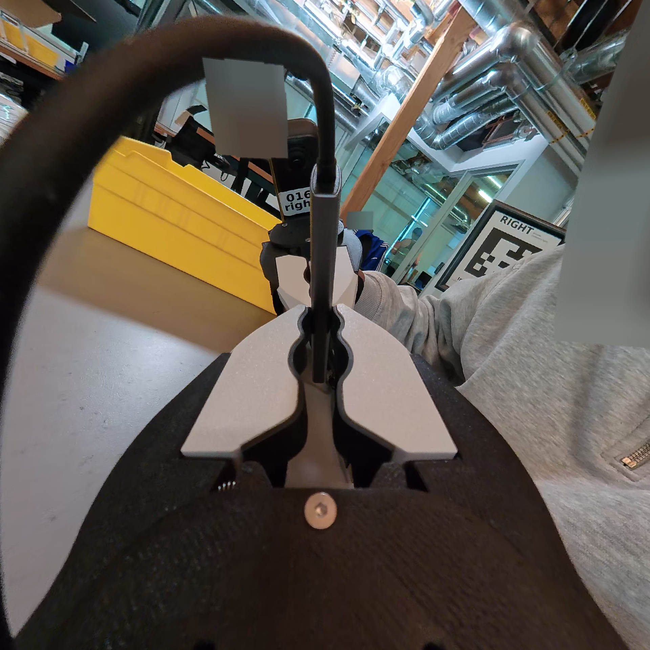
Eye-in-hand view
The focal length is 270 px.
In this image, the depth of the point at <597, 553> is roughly 17.2 centimetres.
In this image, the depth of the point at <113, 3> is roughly 407.5 centimetres.
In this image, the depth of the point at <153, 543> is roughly 4.6 centimetres.
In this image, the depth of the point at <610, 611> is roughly 15.9 centimetres.
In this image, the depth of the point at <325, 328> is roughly 13.0 centimetres.
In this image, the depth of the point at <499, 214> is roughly 83.8 centimetres.
